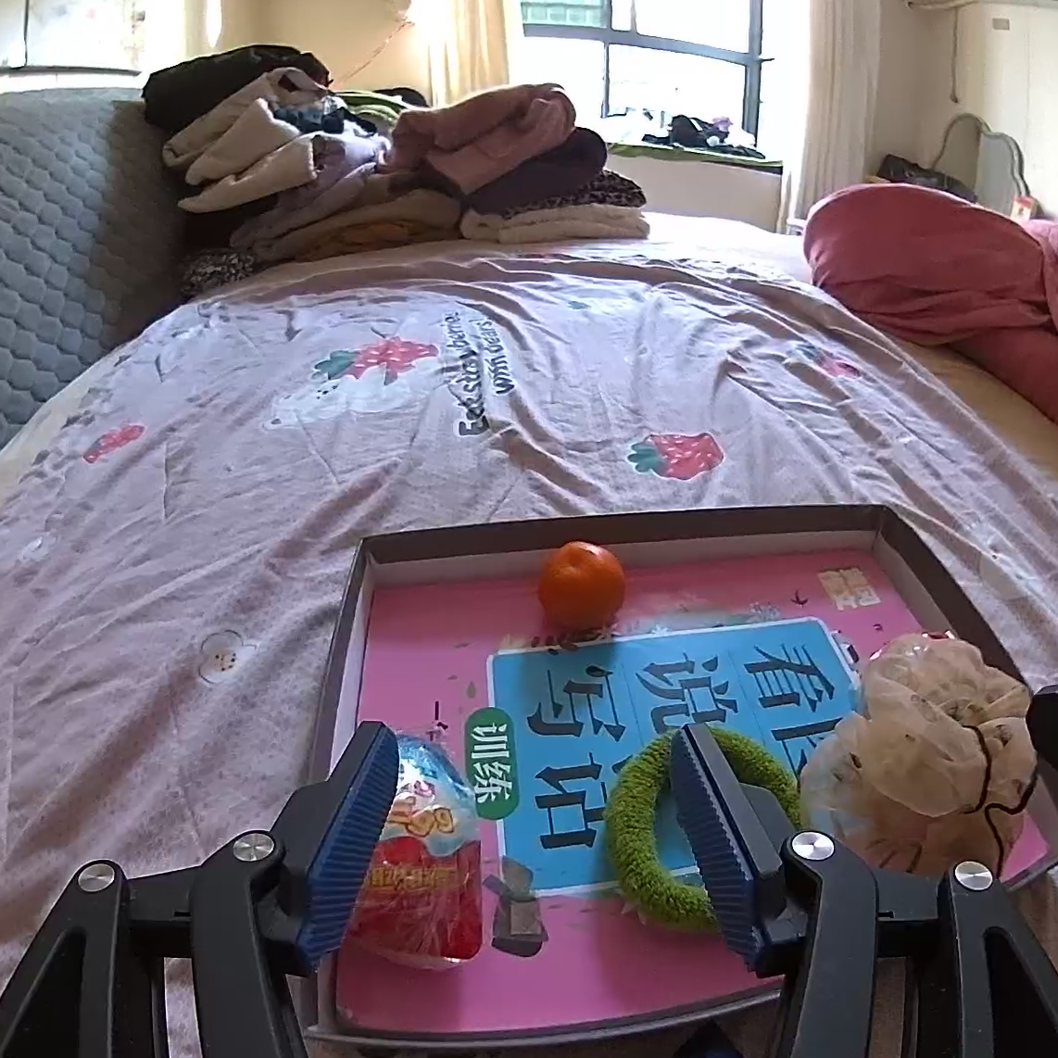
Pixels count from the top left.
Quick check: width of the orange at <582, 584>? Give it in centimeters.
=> 3.9
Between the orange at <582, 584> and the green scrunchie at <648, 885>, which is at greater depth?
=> orange
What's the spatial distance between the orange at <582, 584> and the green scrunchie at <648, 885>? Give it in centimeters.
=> 13.4
